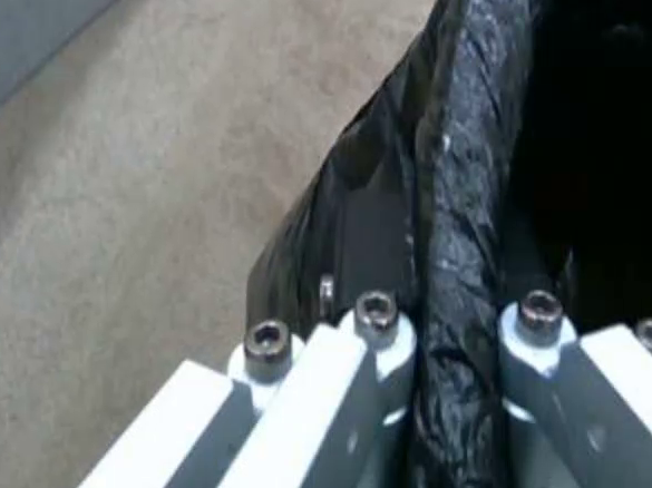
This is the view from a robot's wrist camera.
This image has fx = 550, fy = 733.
- Checking: how far is the spot at (138, 137) from my camera right now?
- 56.0 centimeters
- How far is the spot at (347, 40) from where the picture was taken?
- 62.3 centimeters
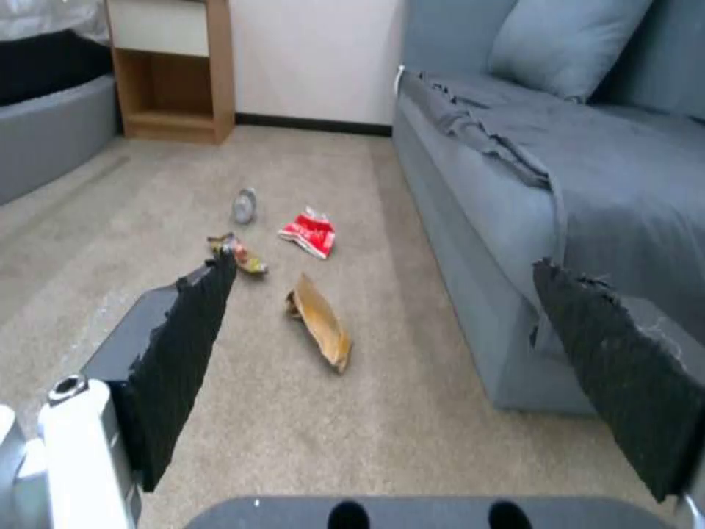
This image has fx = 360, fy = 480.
- Checking: how far is the spot at (420, 46) from my camera right now?
- 161.8 centimeters
- How far is the spot at (209, 198) from where the picture was taken?
- 116.6 centimeters
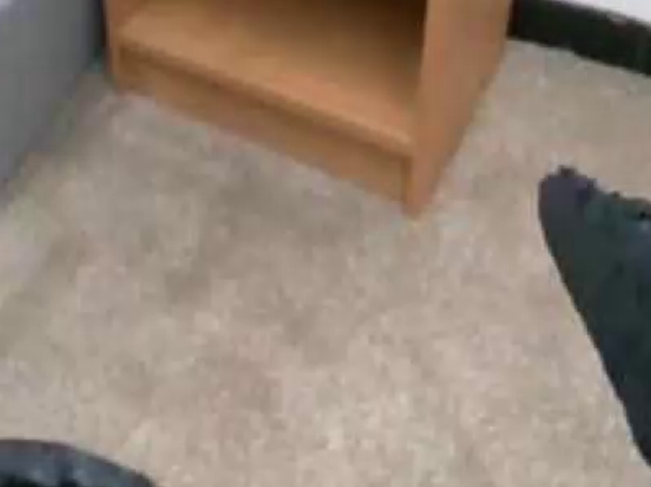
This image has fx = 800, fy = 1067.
- Checking: how far is the spot at (251, 244) from my camera right now?
- 81.7 centimeters
- How far is the spot at (545, 440) from where the picture was taken?
- 70.2 centimeters
